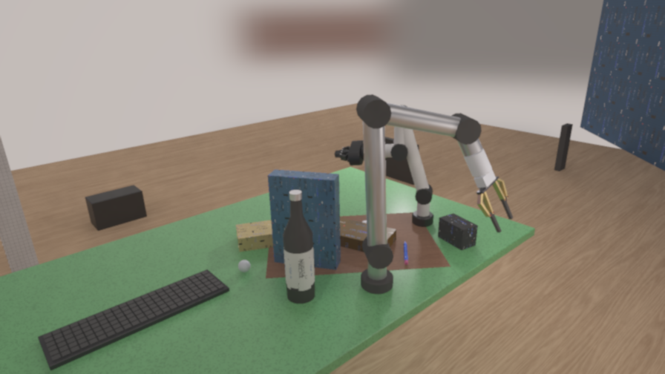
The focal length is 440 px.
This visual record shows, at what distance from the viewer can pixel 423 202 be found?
153.4 centimetres

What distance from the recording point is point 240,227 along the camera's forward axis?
1.48 meters

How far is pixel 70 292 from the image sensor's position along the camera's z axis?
123.5 cm

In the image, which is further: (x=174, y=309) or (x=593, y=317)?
(x=593, y=317)

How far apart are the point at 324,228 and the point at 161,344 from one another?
1.674 ft

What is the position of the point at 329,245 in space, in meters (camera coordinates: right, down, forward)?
(-0.010, 0.169, 1.289)

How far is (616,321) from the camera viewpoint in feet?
7.11

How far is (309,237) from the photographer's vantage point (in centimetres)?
111.3

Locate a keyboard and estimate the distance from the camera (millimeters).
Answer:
[128, 318], 1099 millimeters

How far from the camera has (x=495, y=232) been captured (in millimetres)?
1514

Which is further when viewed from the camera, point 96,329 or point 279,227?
point 279,227

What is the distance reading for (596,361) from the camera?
1.93 m

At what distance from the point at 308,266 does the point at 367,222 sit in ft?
0.62

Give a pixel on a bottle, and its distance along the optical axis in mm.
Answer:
(298,254), 1111 mm

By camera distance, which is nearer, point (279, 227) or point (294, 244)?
point (294, 244)

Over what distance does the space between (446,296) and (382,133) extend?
5.220ft

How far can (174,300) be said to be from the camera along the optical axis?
1161 millimetres

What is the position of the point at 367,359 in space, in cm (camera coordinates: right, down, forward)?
(15.6, 76.4, 196.7)

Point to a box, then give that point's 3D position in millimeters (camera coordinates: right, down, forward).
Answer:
(315,212), at (-50, 73, 1262)

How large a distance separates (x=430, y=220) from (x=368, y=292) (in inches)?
18.23
